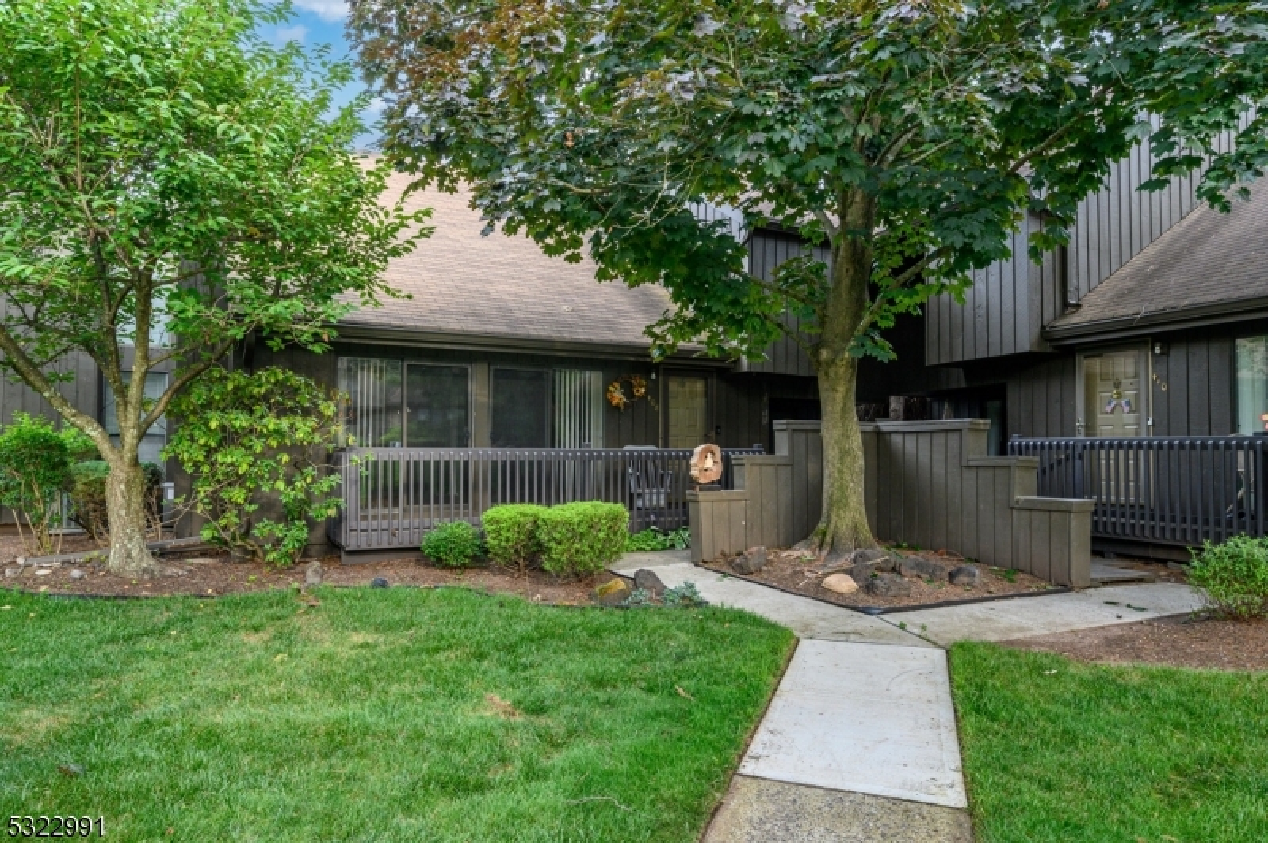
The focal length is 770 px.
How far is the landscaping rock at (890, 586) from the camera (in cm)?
599.4
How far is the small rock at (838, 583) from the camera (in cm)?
618.0
